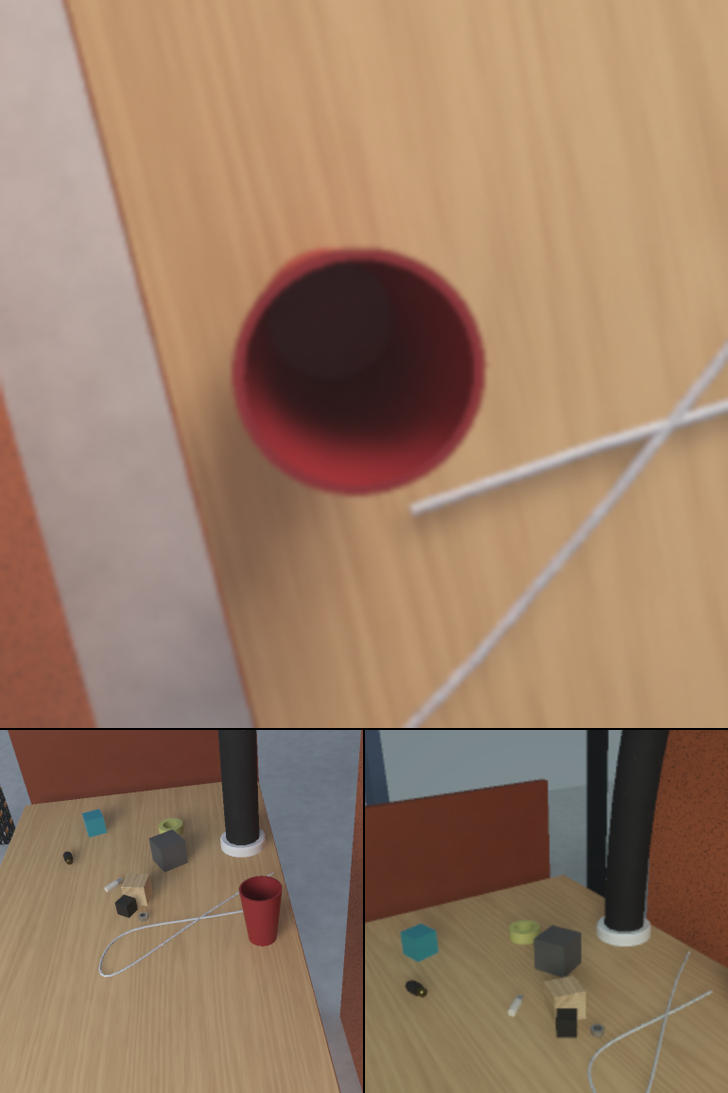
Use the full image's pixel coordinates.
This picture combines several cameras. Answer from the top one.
The z-distance from the camera to the point at (57,174) is 4 ft.
Taking depth into account, the point at (229,682) and the cup at (358,369) are 3 ft apart.
Along the camera's viewing axis, the point at (71,222) is 4 ft out.
Looking at the point at (229,682) and the cup at (358,369), the one further back is the point at (229,682).
The camera depth at the point at (196,652) is 5 ft.
